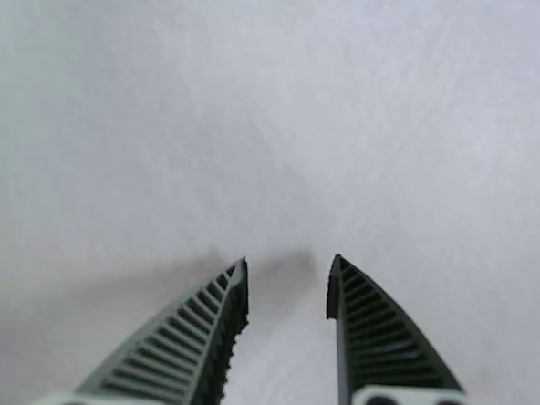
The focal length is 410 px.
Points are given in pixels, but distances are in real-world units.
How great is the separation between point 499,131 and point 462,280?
0.054 metres

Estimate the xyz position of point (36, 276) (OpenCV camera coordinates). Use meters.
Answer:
(-0.069, 0.022, 0.123)

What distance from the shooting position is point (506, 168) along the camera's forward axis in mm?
146

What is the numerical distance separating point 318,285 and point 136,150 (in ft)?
0.237

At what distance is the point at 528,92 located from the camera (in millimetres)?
149

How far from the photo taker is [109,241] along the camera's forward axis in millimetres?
126

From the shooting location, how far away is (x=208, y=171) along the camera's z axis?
0.431 ft

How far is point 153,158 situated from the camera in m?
0.129

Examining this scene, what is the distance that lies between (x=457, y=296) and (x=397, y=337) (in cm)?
6.2

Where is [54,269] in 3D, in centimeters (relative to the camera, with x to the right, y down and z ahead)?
(-6.4, 2.0, 12.3)

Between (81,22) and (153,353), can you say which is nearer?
(153,353)

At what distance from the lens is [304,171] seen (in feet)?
0.446

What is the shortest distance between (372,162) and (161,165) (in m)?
0.069

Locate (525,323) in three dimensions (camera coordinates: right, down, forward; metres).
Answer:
(0.089, 0.042, 0.144)

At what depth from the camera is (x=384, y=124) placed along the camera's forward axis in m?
0.141

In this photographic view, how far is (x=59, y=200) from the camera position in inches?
4.91

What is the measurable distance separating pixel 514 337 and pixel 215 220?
0.362 ft

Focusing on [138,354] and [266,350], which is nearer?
[138,354]

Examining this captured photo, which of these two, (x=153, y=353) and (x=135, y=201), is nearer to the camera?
(x=153, y=353)

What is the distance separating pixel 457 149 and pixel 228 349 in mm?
103

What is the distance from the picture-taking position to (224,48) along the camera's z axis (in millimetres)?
134
